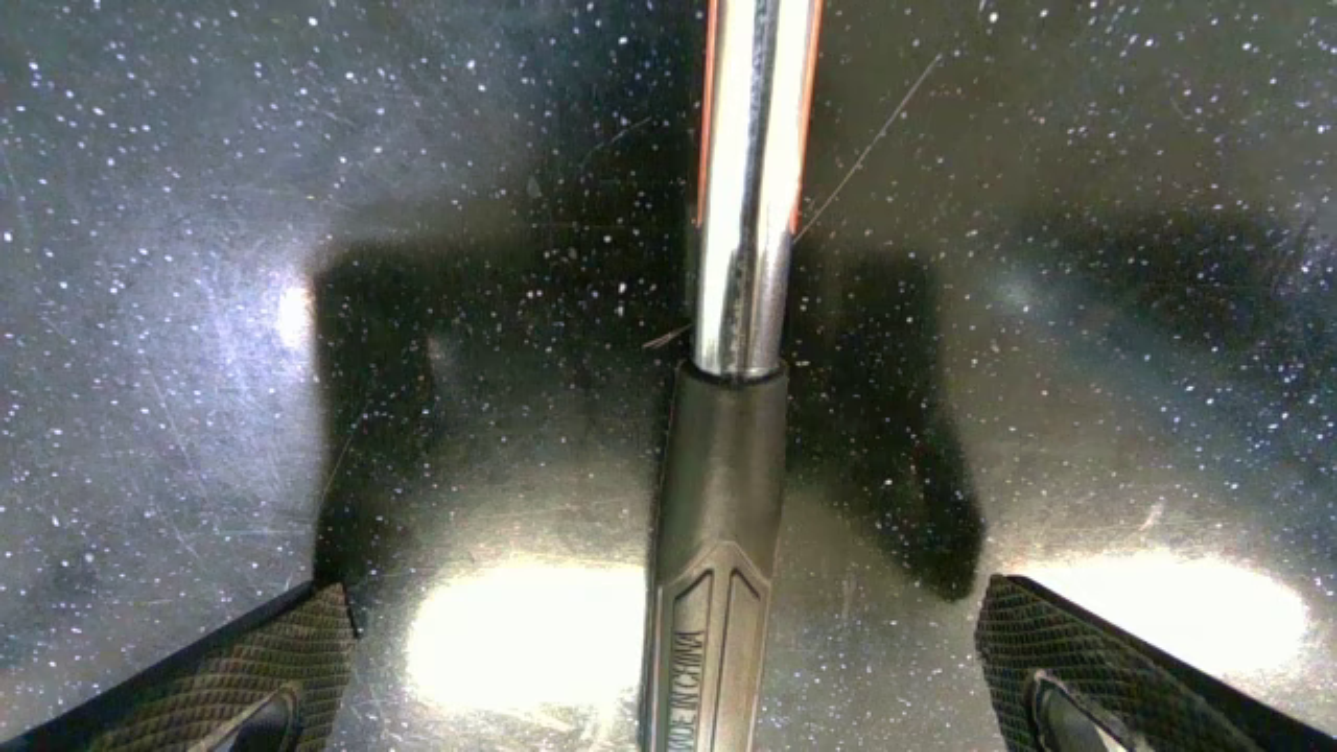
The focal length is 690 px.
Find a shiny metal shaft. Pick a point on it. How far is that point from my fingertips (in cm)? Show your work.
Where the fingertips would meet: at (666, 593), depth: about 9.9 cm
Shiny metal shaft: at (763, 30), depth: about 6.4 cm
Ahead = object depth - fingertip depth = 6.4 - 9.9 = -3.5 cm
Right of the fingertips: about 0.9 cm
Down from the fingertips: about -6.4 cm
Distance = sqrt(ahead^2 + right^2 + down^2) = sqrt((-3.5)^2 + 0.9^2 + (-6.4)^2) = 7.3 cm
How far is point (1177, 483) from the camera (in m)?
0.096
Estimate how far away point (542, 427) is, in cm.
8.7
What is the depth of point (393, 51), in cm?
6.9
